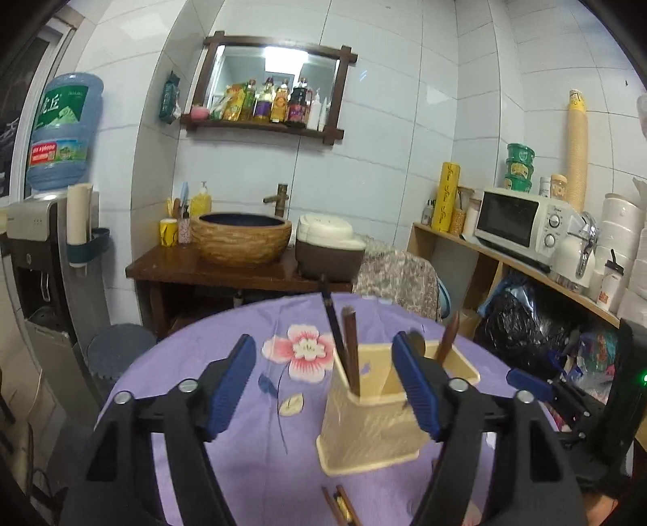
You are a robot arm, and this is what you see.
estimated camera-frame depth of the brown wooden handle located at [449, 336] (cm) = 24.0
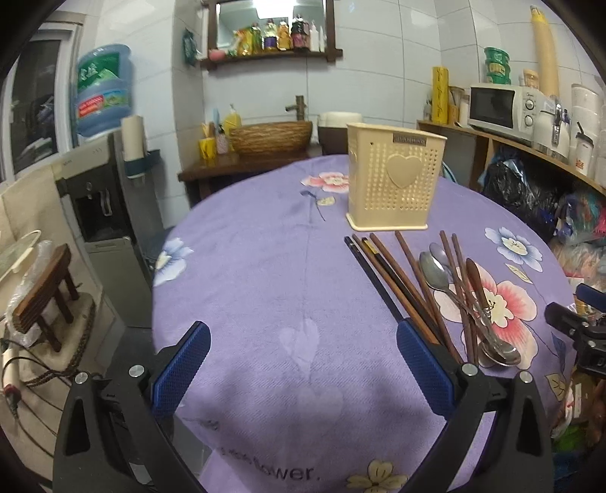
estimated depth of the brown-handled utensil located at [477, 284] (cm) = 21.9
